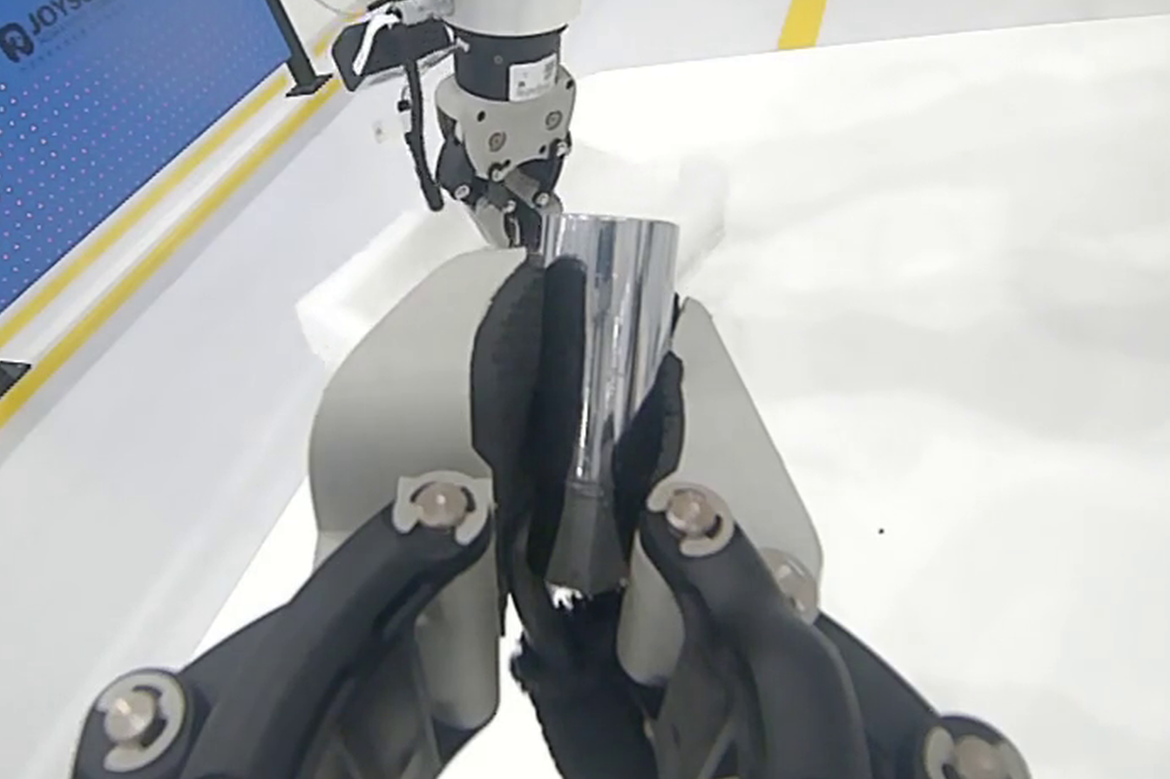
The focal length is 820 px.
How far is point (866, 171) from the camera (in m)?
0.562
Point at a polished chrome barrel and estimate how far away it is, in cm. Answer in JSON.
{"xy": [617, 266], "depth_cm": 10.4}
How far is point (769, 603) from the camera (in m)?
0.080
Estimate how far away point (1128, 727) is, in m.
0.278
